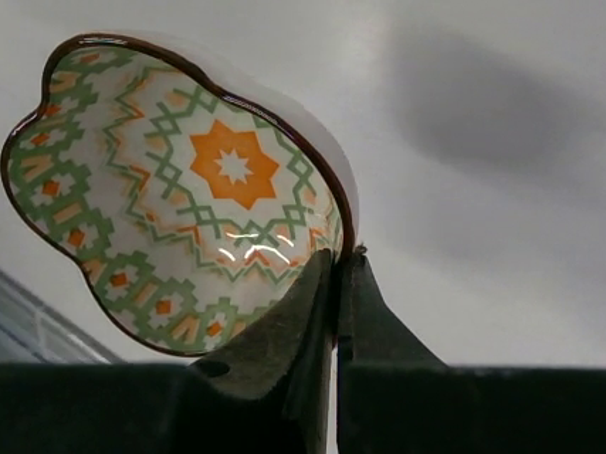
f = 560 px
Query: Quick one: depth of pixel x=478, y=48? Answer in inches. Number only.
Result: 7.6
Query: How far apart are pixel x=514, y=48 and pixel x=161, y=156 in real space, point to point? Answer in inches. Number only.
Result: 4.9
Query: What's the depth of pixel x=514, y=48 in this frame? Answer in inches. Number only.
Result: 7.3
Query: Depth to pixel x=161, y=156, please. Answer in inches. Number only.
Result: 6.6
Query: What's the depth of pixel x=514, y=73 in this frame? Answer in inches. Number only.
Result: 7.5
